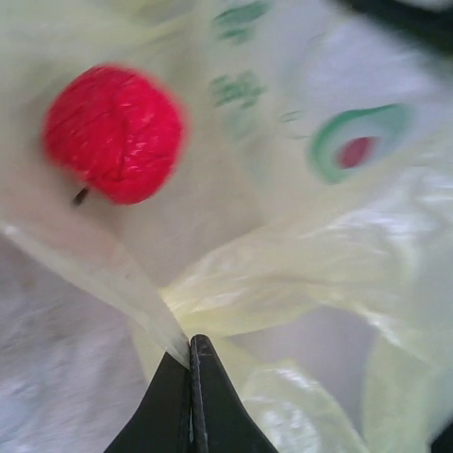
Query: Determine the physical width of the red fruit.
Result: That'd be about 6.2 cm.
Query: Of the plastic bag and the red fruit, which has the smaller depth?
Result: I'd say the red fruit.
Query: What is the distance between the plastic bag at [337, 283] and the red fruit at [113, 132], measured point to point?
Result: Around 24.4 cm.
